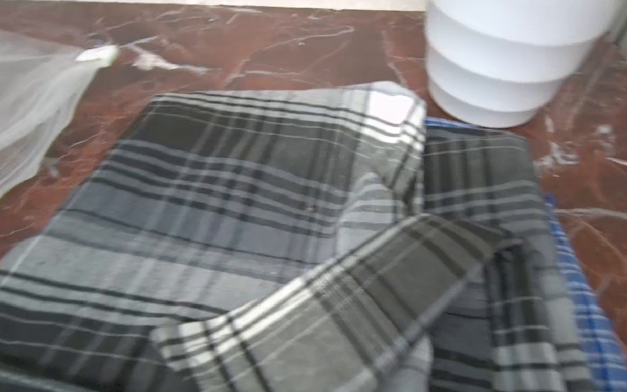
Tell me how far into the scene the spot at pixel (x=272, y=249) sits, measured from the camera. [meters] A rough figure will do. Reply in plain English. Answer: Seen from the camera, the spot at pixel (x=272, y=249) lies at a depth of 0.15 m.
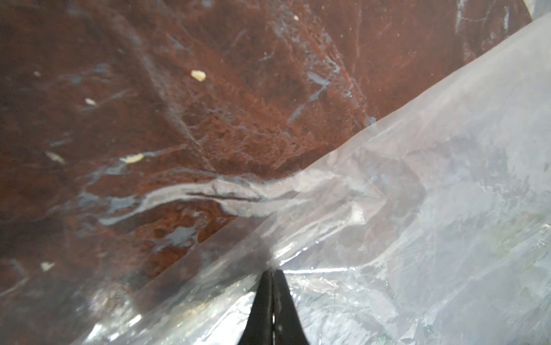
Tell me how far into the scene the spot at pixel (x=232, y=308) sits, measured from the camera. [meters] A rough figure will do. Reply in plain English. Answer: Seen from the camera, the spot at pixel (x=232, y=308) lies at a depth of 0.09 m.
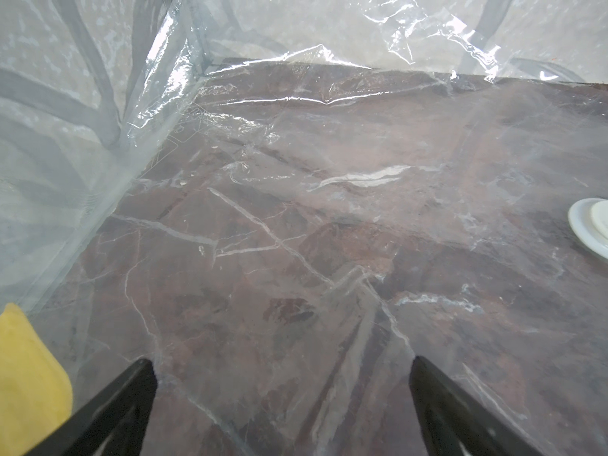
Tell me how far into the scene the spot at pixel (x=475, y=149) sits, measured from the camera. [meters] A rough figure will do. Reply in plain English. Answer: Seen from the camera, the spot at pixel (x=475, y=149) lies at a depth of 0.26 m.
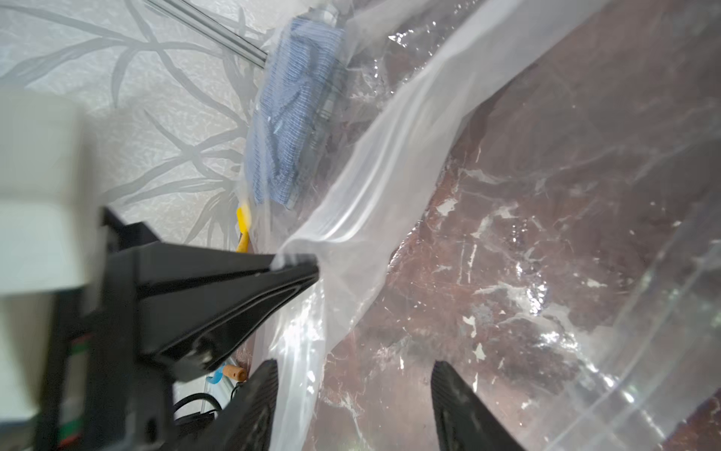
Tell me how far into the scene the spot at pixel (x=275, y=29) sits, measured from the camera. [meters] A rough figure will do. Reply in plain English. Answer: Seen from the camera, the spot at pixel (x=275, y=29) lies at a depth of 0.62 m.
